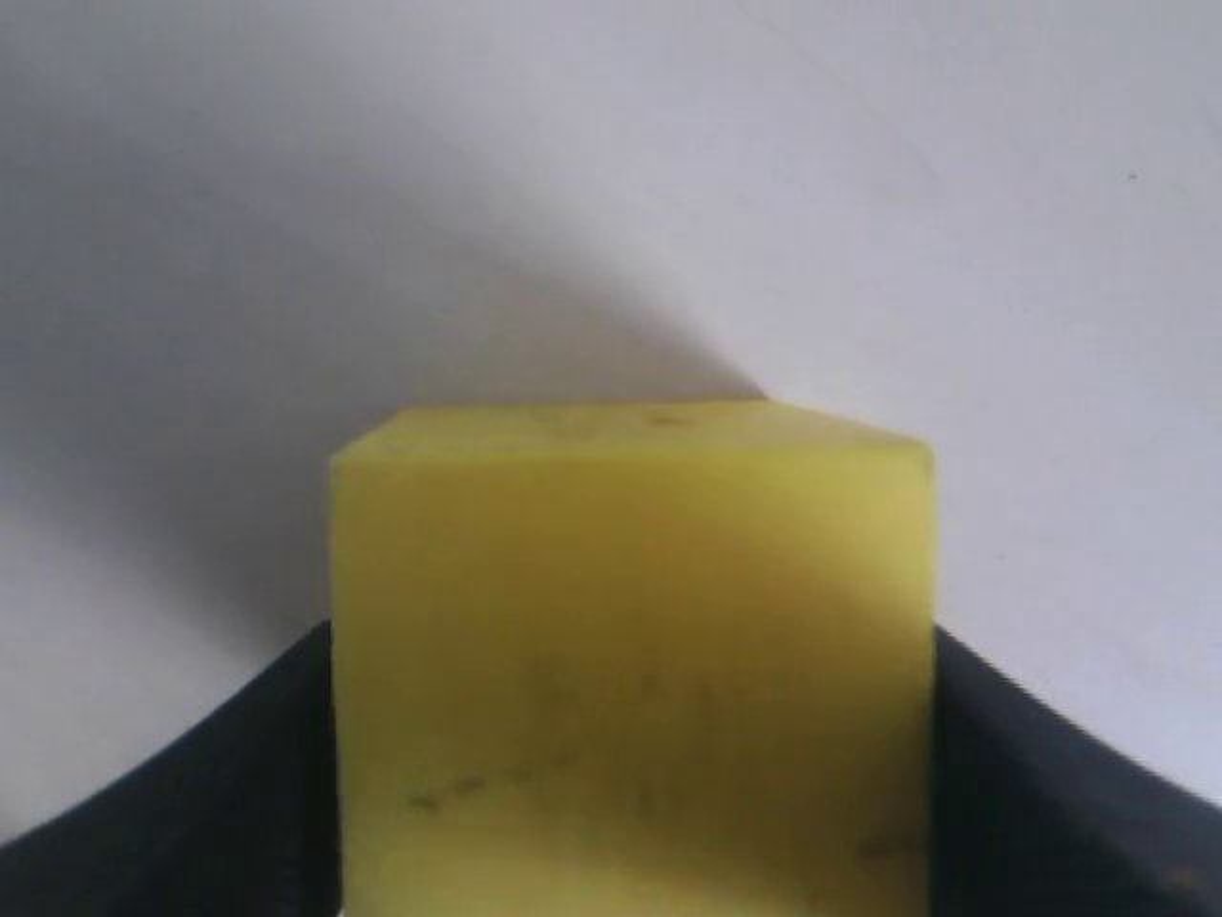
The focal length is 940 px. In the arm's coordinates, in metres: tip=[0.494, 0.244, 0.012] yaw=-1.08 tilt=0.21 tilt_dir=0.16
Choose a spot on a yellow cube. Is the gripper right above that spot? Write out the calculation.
Yellow cube: pixel (634, 629)
Where the gripper would land: (620, 685)
Offset right in the image ≈ -0.001 m
Offset up in the image ≈ 0.019 m
Image right, in the arm's axes = (cos(yaw), sin(yaw)) = (cos(-1.08), sin(-1.08)) = (0.471, -0.882)
Image up, in the arm's axes = (-sin(yaw), cos(yaw)) = (0.882, 0.471)
Move = offset right × image right + offset up × image up = -0.001 × (0.471, -0.882) + 0.019 × (0.882, 0.471) = (0.016, 0.010) m
New position = tip + move = (0.494, 0.244) + (0.016, 0.010) = (0.510, 0.254) m
Length of the move = √(0.016² + 0.010²) = 0.019 m
Lined up (within 0.02 m)? 0.019 < 0.02, so yes
